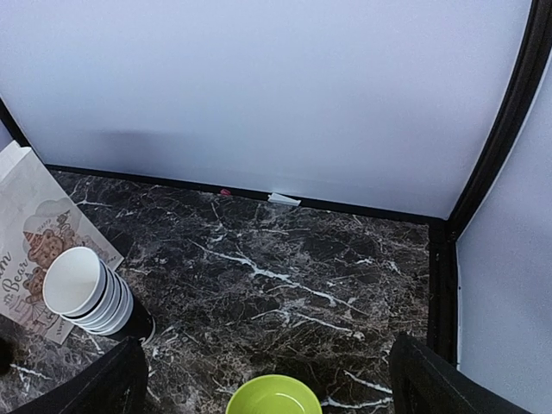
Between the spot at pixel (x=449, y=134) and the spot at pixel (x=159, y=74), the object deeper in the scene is the spot at pixel (x=159, y=74).
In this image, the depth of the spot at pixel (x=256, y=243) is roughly twenty inches.
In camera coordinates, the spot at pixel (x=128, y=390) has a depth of three inches.
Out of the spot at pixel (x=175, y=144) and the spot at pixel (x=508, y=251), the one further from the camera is the spot at pixel (x=175, y=144).
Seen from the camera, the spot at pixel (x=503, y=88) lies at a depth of eleven inches.
